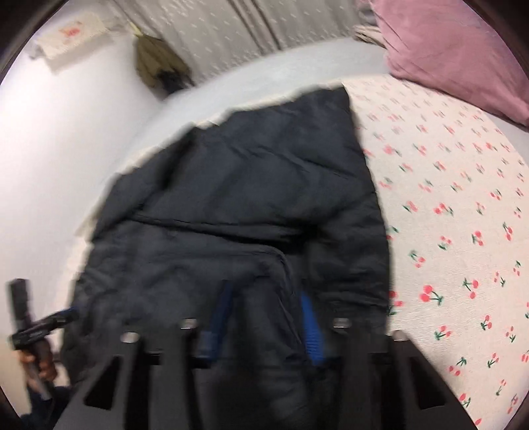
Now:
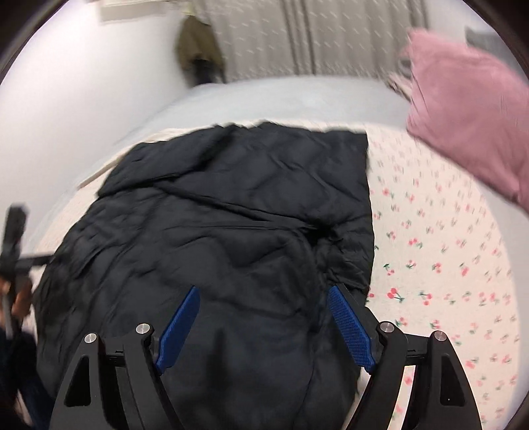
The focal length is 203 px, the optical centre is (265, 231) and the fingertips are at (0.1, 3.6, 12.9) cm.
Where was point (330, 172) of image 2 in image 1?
[306, 144]
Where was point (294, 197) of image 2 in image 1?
[263, 195]
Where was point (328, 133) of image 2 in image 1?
[299, 99]
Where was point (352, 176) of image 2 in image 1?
[336, 142]
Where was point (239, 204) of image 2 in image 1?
[202, 221]
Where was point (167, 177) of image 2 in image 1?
[136, 206]
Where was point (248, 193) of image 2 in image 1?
[210, 204]
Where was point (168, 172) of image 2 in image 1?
[136, 199]
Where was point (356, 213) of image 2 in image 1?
[352, 196]
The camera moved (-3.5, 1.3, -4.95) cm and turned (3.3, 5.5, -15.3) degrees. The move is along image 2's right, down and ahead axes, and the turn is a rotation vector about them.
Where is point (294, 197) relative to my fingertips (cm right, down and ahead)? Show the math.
Match in image 1: (263, 195)
Lens distortion: small
With the camera's turn undone = (263, 195) rotated by (-3.3, -5.5, 15.3) degrees = (252, 205)
Shift in x = 252 - 294 = -42 px
Pixels from centre = 252 - 265 = -13 px
Depth = (focal length · move right - pixels from centre · move ahead) / shift = (203 · (-3.5) - (-13) · (-4.95)) / (-42) = (-710.5 - 64.35) / (-42) = -774.85 / (-42) = 18.4 cm
Right of the camera = (x - centre x) · depth / focal length = (294 - 265) · 18.4 / 203 = 2.6 cm
Down from the camera = (y - centre y) · depth / focal length = (197 - 231) · 18.4 / 203 = -3.1 cm
From the fingertips = (right, down, depth) - fingertips = (2.6, -3.1, 18.4) - (0.1, 3.6, 12.9) = (2.5, -6.7, 5.5) cm
Between the fingers? no
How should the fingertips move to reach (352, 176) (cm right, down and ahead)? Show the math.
Match in image 1: (336, 142)
Lens distortion: large, but it mostly cancels out here
With the camera's turn undone = (336, 142) rotated by (-3.3, -5.5, 15.3) degrees = (332, 176)
Shift in x = 332 - 352 = -20 px
Pixels from centre = 332 - 265 = 67 px
Depth = (focal length · move right - pixels from centre · move ahead) / shift = (203 · (-3.5) - 67 · (-4.95)) / (-20) = (-710.5 - (-331.65)) / (-20) = -378.85 / (-20) = 18.9 cm
Right of the camera ≈ 8.9 cm
Down from the camera ≈ -5.6 cm
From the fingertips = (right, down, depth) - fingertips = (8.9, -5.6, 18.9) - (0.1, 3.6, 12.9) = (8.8, -9.2, 6.0) cm
Between the fingers? no
